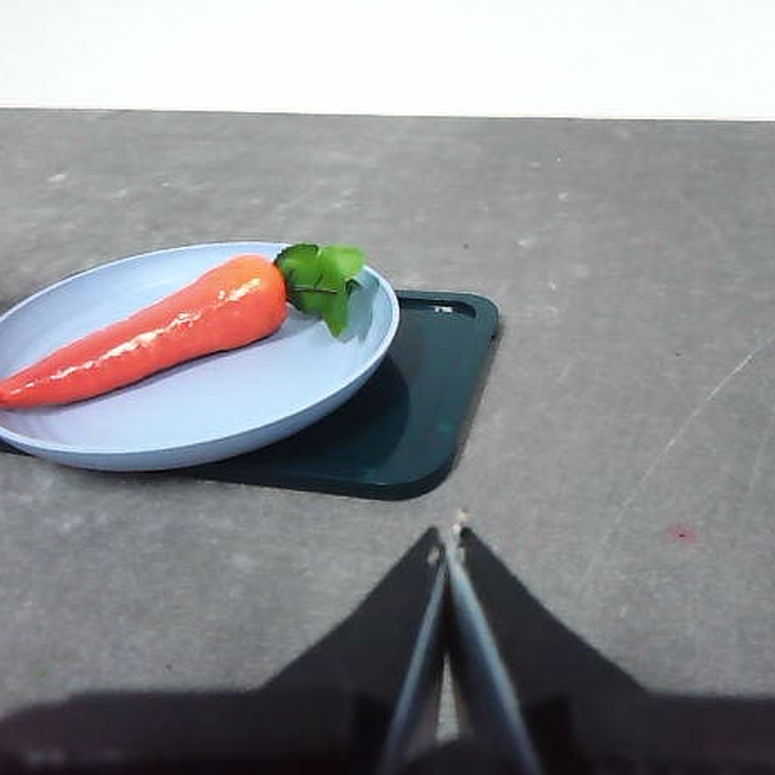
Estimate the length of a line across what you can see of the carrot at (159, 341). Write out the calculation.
Actual span ≈ 12.7 cm
Edge pixels: (33, 405), (284, 280)
Apparent span = √((284 - 33)² + (405 - 280)²) = 280 px
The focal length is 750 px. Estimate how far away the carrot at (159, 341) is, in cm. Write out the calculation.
Distance from the camera = focal length · actual span / apparent span = 750 · 12.7 / 280 = 34.0 cm
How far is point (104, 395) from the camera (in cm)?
35.9
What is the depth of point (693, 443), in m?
0.327
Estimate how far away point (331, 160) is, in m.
0.651
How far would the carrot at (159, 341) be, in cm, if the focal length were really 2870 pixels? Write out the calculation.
Distance from the camera = focal length · actual span / apparent span = 2870 · 12.7 / 280 = 130.2 cm
